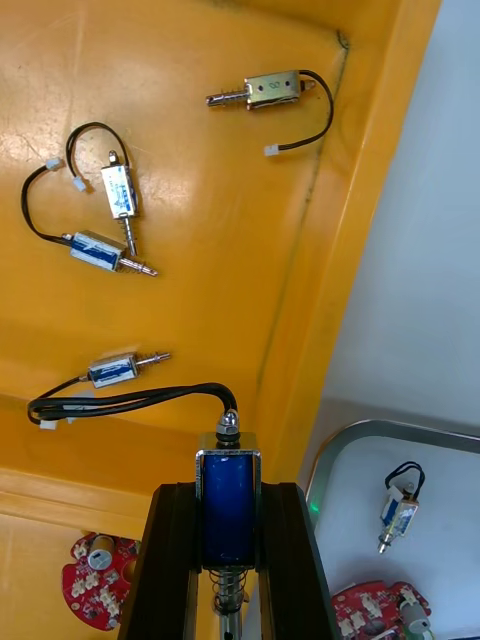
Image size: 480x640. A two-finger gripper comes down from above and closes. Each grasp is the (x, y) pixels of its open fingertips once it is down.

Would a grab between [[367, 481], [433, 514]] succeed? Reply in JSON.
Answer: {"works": true}

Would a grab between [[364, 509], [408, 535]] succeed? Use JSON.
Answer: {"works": true}

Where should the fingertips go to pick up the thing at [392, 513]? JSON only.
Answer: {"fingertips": [[364, 492], [425, 516]]}

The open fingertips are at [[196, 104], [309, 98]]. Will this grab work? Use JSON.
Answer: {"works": false, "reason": "blocked"}

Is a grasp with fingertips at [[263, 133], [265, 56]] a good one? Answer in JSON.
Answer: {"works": true}

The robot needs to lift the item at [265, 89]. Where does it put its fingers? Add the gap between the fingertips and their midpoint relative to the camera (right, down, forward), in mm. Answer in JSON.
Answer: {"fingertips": [[249, 63], [255, 129]], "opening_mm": 37, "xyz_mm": [13, -126, 230]}

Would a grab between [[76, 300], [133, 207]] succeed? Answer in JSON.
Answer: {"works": false, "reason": "finger_hits_object"}

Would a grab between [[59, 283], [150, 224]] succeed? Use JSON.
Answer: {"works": false, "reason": "slips"}

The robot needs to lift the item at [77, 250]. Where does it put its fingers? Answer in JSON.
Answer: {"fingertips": [[93, 275], [139, 151]]}

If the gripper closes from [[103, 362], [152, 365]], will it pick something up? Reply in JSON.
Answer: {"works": false, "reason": "too_narrow"}

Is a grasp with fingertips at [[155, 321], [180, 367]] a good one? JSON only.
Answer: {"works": false, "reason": "slips"}

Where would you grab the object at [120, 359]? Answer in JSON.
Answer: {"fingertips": [[117, 338], [135, 390]]}

